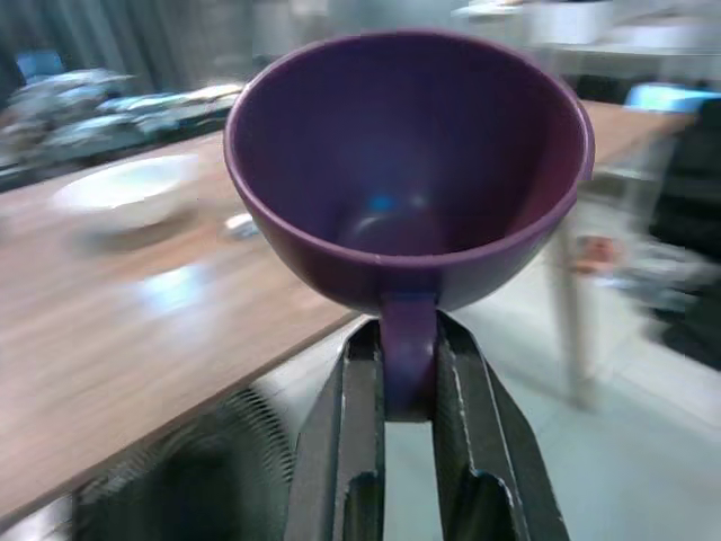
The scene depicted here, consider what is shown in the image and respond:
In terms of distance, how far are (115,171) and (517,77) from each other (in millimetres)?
602

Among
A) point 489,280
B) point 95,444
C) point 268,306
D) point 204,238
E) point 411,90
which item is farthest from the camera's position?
point 204,238

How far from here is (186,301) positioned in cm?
42.0

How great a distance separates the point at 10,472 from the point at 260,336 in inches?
7.07

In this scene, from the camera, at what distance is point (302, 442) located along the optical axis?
0.072 metres

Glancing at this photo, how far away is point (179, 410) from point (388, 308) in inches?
10.71

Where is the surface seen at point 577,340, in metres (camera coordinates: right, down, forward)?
(0.429, 0.143, 0.925)

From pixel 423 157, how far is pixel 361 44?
0.142 ft

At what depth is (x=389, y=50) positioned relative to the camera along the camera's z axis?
0.137m

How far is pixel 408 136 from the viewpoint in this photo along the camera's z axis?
157 millimetres

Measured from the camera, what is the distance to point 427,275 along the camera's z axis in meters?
0.088

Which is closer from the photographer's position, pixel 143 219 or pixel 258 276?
pixel 258 276

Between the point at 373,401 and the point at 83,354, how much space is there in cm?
38.5

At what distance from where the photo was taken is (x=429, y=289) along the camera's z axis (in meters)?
0.093

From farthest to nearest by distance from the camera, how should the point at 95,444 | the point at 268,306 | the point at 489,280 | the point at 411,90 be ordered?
the point at 268,306, the point at 95,444, the point at 411,90, the point at 489,280

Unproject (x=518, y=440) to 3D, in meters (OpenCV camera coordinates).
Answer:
(0.023, 0.026, 0.069)

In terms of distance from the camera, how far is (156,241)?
0.518m

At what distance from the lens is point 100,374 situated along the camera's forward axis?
0.353 meters

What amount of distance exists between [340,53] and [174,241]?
1.433 feet

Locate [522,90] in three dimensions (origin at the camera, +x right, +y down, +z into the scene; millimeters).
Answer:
(41, -48, 119)

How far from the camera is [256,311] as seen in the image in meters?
0.394

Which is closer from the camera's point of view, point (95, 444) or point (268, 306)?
point (95, 444)
